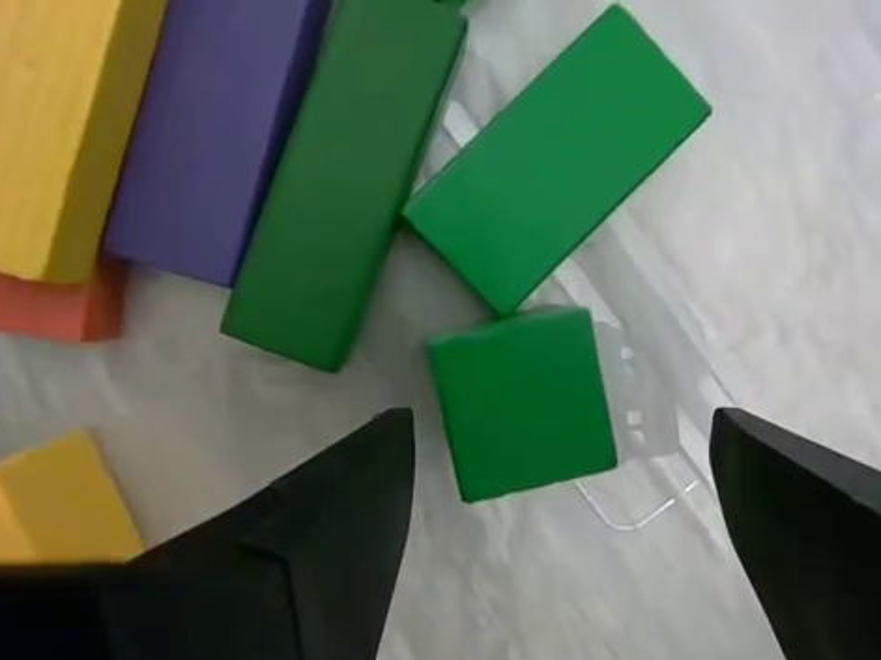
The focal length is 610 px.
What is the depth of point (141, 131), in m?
0.119
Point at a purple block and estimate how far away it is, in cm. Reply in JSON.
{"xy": [208, 129], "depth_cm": 12.1}
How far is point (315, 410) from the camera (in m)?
0.143
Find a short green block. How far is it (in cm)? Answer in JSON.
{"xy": [522, 404], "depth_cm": 12.0}
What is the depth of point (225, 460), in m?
0.147
